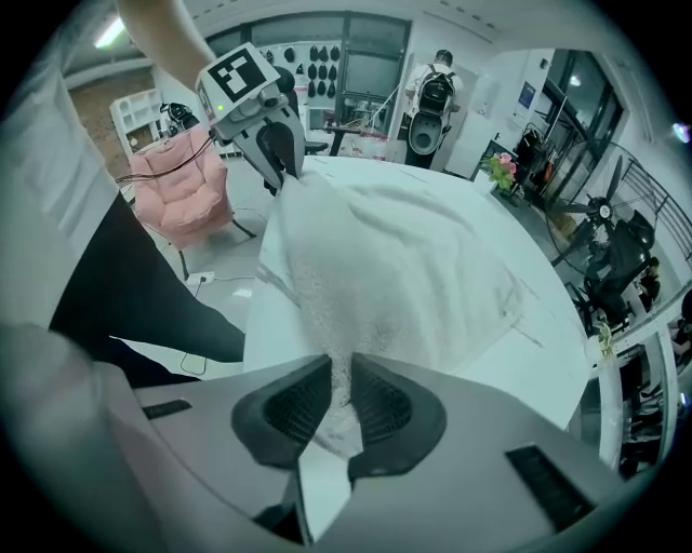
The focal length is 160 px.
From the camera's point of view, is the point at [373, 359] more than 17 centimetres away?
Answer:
Nope.
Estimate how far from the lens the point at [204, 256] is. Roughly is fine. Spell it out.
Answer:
One hundred four centimetres.
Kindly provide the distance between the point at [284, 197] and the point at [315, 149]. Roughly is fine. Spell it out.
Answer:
Fifty-three centimetres.
